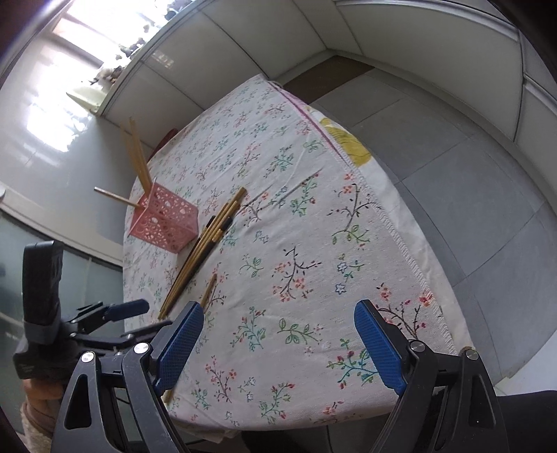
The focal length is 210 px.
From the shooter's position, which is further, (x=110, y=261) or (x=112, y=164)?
(x=112, y=164)

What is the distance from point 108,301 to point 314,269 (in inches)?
21.88

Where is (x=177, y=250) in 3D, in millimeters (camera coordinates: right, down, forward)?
(-178, 10, 343)

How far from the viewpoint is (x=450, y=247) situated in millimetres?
365

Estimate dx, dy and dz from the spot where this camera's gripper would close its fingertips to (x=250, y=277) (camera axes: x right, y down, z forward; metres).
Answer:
(-0.033, -0.001, 0.102)

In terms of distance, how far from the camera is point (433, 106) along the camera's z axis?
1.533 feet

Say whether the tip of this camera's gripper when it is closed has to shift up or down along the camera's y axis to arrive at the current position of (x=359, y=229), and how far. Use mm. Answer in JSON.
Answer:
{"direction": "up", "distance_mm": 50}

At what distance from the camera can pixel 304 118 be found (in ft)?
0.91

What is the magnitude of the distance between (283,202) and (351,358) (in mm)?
177

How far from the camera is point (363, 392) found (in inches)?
4.94

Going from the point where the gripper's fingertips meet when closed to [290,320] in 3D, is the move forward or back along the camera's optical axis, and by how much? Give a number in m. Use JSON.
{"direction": "forward", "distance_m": 0.057}

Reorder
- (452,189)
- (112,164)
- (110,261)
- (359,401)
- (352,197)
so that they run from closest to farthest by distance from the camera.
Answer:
(359,401), (352,197), (452,189), (110,261), (112,164)

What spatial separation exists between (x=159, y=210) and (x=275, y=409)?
0.29 m

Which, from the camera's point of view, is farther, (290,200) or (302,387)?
(290,200)

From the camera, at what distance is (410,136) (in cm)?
49.5

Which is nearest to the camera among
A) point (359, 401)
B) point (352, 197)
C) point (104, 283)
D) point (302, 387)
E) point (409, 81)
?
point (359, 401)

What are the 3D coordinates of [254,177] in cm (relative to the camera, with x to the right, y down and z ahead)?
(-3.6, -9.6, 29.4)

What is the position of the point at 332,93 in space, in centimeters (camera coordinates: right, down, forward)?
(23.3, -67.5, 76.3)

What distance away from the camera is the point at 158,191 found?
292 mm

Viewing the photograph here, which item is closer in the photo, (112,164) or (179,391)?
(179,391)

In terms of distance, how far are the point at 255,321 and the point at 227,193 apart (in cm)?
20.1

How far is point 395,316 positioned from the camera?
13.5cm

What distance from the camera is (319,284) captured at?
183mm

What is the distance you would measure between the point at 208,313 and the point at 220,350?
0.174 feet

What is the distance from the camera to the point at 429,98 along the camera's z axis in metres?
0.48

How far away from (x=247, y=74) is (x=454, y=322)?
4.211 ft

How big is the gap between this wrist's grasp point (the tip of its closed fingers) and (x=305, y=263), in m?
0.08
